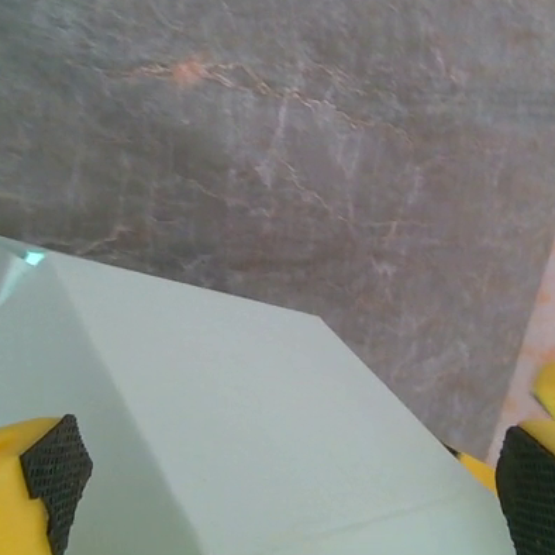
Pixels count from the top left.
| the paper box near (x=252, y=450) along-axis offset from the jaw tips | 2.7 centimeters |
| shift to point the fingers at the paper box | left 0.9 centimeters; down 3.0 centimeters |
